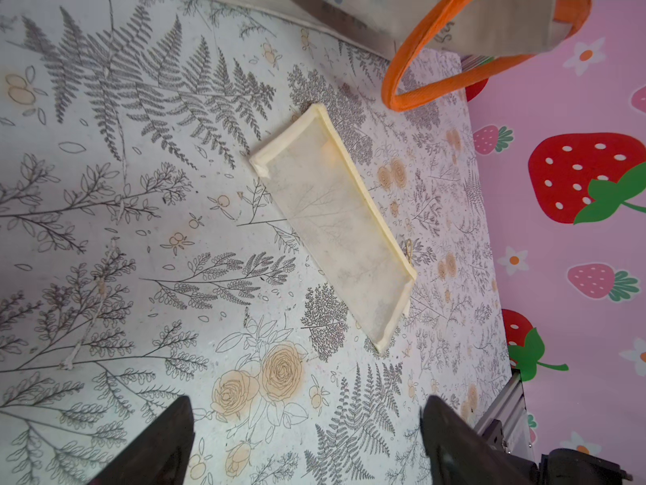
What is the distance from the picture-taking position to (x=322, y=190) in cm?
26.7

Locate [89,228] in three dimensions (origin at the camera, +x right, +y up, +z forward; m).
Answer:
(-0.124, 0.007, 0.139)

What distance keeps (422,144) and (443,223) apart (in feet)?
0.405

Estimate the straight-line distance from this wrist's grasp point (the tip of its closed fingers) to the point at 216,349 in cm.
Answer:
10.4

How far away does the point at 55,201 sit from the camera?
0.132m

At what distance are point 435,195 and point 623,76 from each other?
1.426 feet

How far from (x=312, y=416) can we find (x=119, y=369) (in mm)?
145

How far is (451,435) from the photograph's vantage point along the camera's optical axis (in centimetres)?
7.5

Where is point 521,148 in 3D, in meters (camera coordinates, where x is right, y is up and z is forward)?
(0.443, 0.195, 0.631)

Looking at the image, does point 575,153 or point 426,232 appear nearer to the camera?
point 426,232

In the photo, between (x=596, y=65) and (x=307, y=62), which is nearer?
(x=307, y=62)

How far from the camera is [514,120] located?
0.642 m

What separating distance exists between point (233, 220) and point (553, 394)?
742mm

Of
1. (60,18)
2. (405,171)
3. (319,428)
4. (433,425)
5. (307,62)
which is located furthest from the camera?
(405,171)

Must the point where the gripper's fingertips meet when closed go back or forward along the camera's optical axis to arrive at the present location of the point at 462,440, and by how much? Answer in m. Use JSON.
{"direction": "back", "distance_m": 0.022}

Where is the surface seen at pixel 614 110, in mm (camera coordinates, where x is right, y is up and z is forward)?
(542, 229, 536)

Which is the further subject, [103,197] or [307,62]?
[307,62]

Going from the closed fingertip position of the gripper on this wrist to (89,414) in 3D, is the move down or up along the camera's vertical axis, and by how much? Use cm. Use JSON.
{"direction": "down", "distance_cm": 2.6}

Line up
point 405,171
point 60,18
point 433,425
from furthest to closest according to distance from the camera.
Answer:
1. point 405,171
2. point 60,18
3. point 433,425

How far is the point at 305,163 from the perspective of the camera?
0.256 m

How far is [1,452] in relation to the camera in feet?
0.348

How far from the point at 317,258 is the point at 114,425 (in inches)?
6.75

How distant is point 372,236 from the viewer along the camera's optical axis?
12.26 inches

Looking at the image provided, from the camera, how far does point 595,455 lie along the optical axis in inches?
21.07

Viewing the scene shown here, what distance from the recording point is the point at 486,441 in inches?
16.40

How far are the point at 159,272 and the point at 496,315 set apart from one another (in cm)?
62.3

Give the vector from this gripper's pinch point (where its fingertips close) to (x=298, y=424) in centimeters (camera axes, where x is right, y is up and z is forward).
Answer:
(-1.5, -8.0, 11.4)
